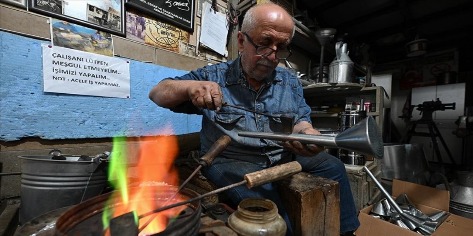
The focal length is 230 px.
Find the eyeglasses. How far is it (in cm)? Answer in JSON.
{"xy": [269, 50], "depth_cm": 73.9}
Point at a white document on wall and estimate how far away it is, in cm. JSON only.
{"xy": [84, 73], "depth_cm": 79.8}
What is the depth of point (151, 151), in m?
0.977
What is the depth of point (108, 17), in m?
0.841
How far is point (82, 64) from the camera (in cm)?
79.2
